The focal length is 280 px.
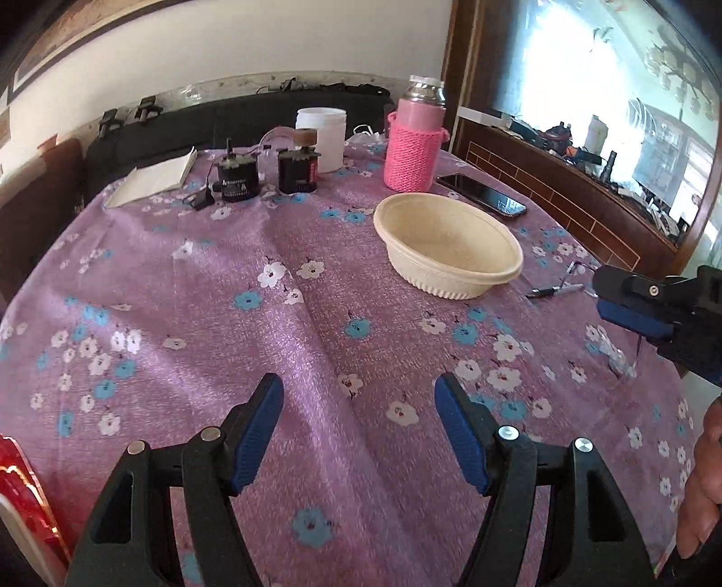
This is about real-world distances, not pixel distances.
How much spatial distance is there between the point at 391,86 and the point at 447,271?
5.850 ft

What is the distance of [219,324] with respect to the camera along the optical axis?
19.3 cm

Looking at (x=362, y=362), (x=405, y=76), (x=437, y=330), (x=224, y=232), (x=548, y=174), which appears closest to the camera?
(x=362, y=362)

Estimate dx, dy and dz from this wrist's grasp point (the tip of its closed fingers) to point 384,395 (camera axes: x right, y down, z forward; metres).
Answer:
(0.016, 0.024, 0.040)

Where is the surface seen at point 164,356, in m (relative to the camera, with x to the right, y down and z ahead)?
(-0.141, 0.038, 0.161)

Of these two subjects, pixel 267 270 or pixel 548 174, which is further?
pixel 548 174

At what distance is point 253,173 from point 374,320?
10.90 inches

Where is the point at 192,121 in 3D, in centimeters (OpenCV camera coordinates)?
(-83.3, -90.6, 97.0)

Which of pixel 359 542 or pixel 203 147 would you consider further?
pixel 203 147

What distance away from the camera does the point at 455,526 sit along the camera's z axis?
0.110 metres

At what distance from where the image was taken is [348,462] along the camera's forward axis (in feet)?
0.425

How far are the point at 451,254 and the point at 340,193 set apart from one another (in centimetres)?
18.1

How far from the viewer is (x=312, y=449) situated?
13.9cm

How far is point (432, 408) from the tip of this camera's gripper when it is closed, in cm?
6.8

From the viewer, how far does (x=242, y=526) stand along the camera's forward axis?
0.101 m

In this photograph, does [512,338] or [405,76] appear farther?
[405,76]

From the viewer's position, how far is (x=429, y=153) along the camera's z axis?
1.146 ft

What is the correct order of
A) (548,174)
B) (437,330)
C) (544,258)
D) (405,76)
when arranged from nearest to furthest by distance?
(437,330) → (544,258) → (548,174) → (405,76)

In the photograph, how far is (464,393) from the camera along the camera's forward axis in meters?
0.095

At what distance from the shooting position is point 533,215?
1.280 feet

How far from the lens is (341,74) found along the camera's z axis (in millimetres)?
1218

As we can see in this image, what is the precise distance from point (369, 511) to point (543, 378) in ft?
0.530

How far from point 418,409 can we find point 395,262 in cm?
12.6

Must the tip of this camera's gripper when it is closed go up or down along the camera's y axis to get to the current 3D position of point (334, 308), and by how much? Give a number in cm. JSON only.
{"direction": "up", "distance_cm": 3.1}

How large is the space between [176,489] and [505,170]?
4.349ft

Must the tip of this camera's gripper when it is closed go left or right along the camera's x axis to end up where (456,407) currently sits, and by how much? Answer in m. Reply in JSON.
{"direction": "right", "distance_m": 0.034}

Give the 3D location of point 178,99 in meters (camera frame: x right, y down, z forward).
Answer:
(-1.003, -1.131, 0.968)
